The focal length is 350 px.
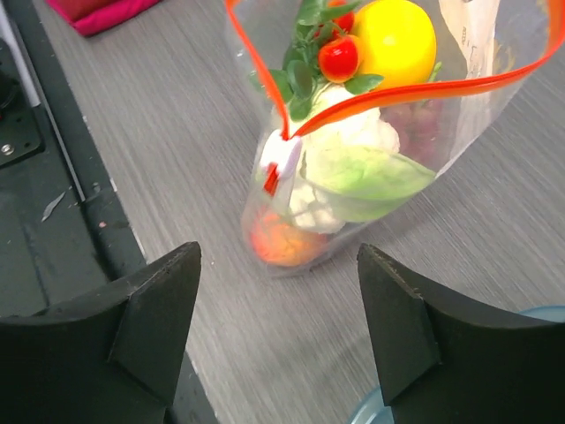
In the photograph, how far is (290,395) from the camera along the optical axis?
0.988ft

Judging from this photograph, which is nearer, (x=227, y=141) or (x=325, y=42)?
(x=325, y=42)

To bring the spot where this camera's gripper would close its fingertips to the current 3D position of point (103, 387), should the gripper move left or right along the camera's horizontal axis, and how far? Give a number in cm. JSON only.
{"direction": "left", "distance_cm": 3.6}

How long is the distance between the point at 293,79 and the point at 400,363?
156 millimetres

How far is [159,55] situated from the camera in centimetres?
44.7

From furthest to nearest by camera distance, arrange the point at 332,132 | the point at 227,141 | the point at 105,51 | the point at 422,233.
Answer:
the point at 105,51
the point at 227,141
the point at 422,233
the point at 332,132

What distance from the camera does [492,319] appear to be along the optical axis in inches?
2.75

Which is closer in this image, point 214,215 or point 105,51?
point 214,215

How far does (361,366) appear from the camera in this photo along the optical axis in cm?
30.7

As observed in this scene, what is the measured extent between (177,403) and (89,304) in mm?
276

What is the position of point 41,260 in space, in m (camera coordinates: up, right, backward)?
(-0.050, -0.250, -0.353)

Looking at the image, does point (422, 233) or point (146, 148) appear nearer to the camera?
point (422, 233)

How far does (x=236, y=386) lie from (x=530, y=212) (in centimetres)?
33.5

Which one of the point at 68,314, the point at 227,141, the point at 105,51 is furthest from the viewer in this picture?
the point at 105,51

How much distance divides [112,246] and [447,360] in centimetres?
36.9

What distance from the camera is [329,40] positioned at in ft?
0.665

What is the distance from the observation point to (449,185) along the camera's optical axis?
364 millimetres

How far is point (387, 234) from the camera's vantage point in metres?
0.348

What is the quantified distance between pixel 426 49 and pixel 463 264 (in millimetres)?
207

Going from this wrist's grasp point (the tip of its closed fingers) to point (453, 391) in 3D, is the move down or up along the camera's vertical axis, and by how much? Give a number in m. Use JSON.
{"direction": "down", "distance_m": 0.019}

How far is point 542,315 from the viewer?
24.2 centimetres

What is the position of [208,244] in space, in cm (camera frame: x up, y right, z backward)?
(-3.3, -7.7, -35.4)

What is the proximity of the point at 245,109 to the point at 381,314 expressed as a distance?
1.124 ft

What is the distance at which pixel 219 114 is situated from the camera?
1.345 feet

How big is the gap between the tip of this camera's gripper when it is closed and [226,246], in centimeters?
21.0

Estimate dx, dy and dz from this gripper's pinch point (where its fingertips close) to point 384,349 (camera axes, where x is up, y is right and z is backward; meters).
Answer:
(-0.028, 0.036, 0.036)

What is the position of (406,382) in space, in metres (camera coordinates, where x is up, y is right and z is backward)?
(-0.046, 0.033, -0.093)
